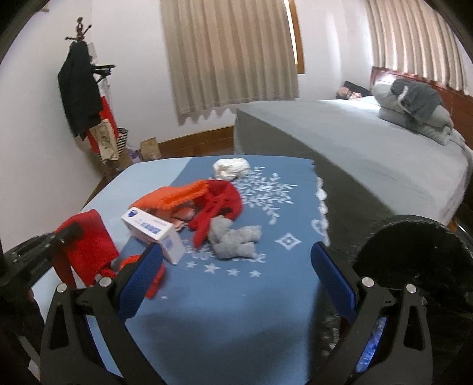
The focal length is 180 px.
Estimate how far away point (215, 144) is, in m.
2.19
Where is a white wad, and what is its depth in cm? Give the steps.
Position in the image: (231, 167)
Endpoints: (213, 170), (250, 168)
Apparent span = sqrt((250 - 213)^2 + (170 - 168)^2) = 37 px
Physical span ≈ 7.8 cm
Depth = focal length * physical span / apparent span = 180 * 7.8 / 37 = 37.9 cm
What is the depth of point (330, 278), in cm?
8.0
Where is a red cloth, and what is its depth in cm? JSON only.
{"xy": [220, 201], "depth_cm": 26.1}
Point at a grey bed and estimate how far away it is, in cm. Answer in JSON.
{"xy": [369, 154], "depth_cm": 50.7}
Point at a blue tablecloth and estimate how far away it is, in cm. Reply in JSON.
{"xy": [236, 296], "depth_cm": 18.3}
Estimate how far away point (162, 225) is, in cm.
21.7
